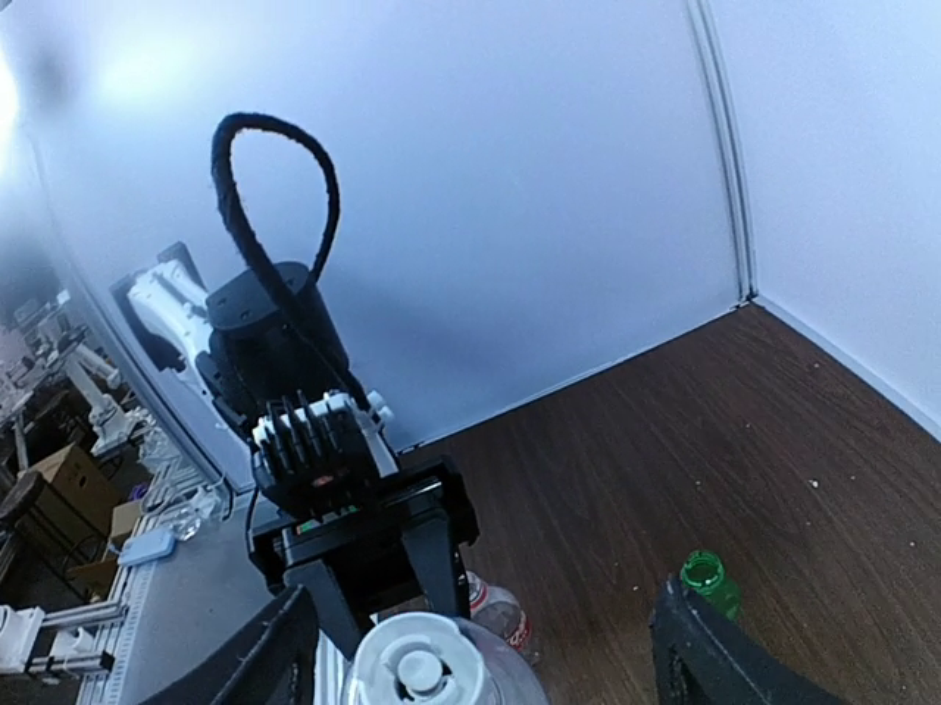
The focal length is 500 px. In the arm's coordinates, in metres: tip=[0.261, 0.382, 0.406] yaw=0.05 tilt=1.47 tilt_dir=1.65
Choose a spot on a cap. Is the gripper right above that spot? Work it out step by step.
Cap: at (415, 669)
Where the gripper would land: (508, 648)
Error right in the image ≈ -0.018 m
Error up in the image ≈ -0.008 m
Image right, in the arm's axes = (cos(yaw), sin(yaw)) = (cos(0.05), sin(0.05)) = (0.999, 0.050)
Image up, in the arm's axes = (-sin(yaw), cos(yaw)) = (-0.050, 0.999)
Move = error right × image right + error up × image up = -0.018 × (0.999, 0.050) + (-0.008) × (-0.050, 0.999) = (-0.018, -0.009) m
New position = tip + move = (0.261, 0.382) + (-0.018, -0.009) = (0.243, 0.373) m
Length of the move = √((-0.018)² + (-0.009)²) = 0.02012 m
Lined up (within 0.02 m)? 0.02012 ≥ 0.02, so no
